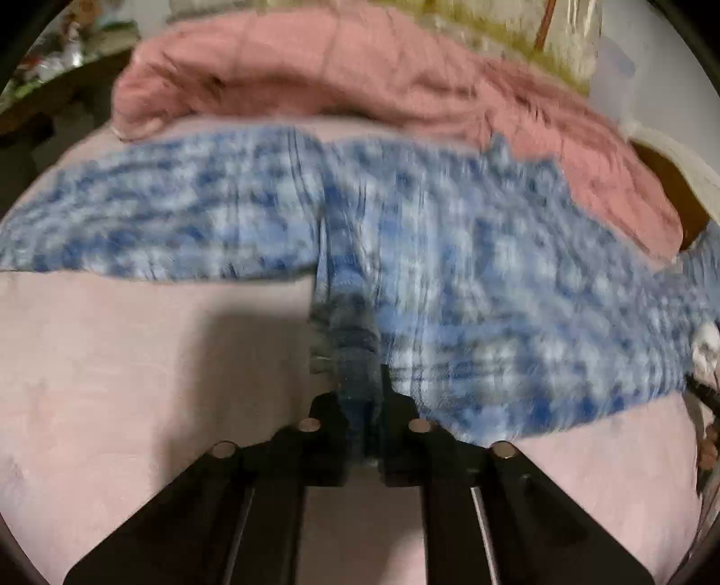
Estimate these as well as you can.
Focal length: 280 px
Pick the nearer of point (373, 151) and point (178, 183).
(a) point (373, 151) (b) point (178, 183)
b
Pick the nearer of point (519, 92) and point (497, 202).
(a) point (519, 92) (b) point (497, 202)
b
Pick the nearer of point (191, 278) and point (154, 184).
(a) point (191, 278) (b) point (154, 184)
a
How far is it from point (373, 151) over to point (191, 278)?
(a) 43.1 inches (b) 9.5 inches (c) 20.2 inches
b
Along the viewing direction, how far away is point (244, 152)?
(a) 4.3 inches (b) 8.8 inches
b
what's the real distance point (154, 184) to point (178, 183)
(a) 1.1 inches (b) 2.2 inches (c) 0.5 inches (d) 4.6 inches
a
